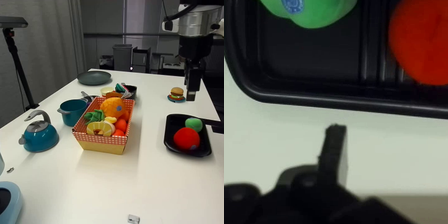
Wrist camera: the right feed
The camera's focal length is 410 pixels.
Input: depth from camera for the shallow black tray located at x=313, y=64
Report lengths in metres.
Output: I'd say 0.39m.
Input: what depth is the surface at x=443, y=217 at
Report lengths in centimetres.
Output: Roughly 40cm from the viewpoint.
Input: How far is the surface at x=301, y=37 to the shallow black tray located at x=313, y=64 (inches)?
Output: It's about 1in.
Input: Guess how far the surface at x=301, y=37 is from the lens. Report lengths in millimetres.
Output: I'd say 384mm.
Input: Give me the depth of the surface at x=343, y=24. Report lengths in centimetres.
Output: I'd estimate 37cm.
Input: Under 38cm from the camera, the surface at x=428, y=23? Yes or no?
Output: Yes.
